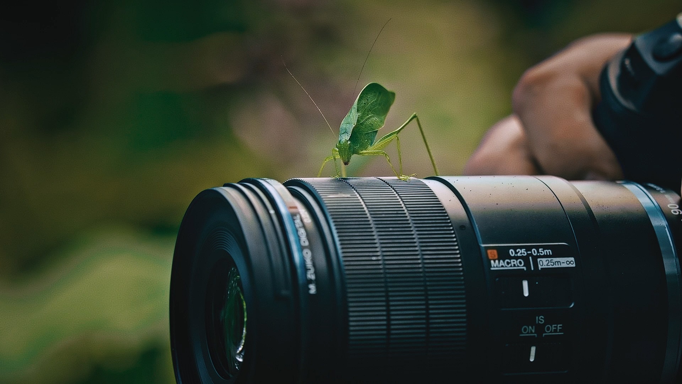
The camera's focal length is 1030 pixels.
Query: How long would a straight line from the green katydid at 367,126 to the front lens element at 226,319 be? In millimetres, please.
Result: approximately 62 mm
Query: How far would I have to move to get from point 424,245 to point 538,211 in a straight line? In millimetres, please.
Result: approximately 33 mm
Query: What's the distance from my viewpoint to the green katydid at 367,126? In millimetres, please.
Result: approximately 271 mm
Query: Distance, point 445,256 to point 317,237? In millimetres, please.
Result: approximately 32 mm
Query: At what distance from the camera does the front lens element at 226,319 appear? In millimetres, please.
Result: approximately 264 mm
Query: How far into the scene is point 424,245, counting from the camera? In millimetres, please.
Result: approximately 247 mm
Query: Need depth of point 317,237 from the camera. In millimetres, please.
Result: approximately 242 mm
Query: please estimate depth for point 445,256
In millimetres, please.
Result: approximately 247 mm
